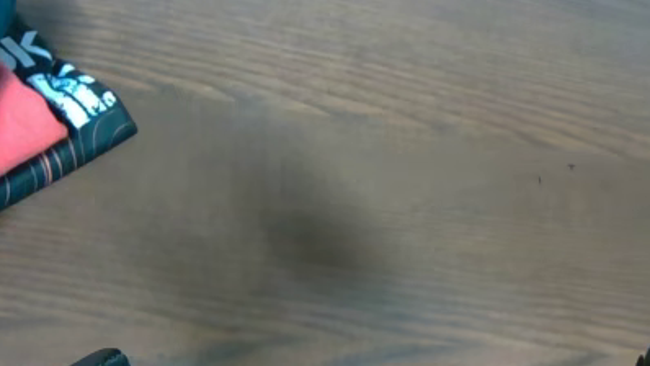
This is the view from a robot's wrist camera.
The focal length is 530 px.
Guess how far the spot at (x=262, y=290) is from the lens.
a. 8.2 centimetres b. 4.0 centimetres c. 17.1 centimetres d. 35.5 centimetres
d
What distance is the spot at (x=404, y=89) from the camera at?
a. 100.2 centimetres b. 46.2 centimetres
b
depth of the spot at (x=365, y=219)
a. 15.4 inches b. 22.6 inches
a
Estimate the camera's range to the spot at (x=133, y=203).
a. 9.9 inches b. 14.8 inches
b
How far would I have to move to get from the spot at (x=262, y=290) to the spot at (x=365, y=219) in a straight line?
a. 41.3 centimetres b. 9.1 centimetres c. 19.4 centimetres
b
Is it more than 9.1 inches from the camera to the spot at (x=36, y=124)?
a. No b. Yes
b
